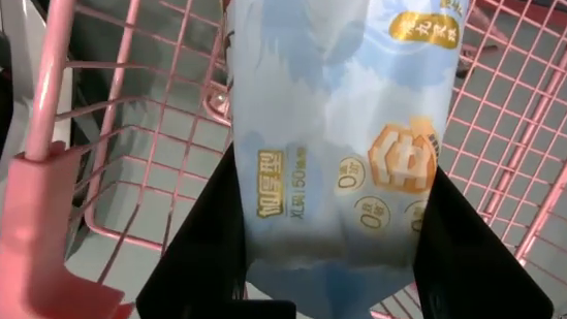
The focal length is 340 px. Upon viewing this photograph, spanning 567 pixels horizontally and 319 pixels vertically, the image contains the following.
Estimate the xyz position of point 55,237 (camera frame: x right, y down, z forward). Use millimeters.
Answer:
(-100, 34, 152)

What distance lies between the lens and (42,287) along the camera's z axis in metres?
0.150

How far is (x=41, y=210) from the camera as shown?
0.449 feet

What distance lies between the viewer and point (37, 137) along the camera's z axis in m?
0.128

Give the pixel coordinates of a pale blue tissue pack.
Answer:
(344, 124)

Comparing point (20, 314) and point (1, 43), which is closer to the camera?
point (20, 314)

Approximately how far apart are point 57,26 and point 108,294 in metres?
0.124

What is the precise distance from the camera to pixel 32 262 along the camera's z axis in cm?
14.3

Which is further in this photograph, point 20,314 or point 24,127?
point 24,127

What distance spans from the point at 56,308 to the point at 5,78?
0.670m

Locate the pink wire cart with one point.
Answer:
(44,176)

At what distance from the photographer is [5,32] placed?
55.9 cm

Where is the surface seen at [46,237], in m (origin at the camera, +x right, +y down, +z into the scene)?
(-0.100, 0.033, 0.146)

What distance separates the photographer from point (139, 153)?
853 millimetres

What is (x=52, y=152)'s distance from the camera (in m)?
0.138

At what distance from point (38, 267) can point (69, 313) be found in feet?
0.081

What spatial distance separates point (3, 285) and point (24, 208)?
0.035 meters

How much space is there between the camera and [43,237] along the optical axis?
14.4 cm
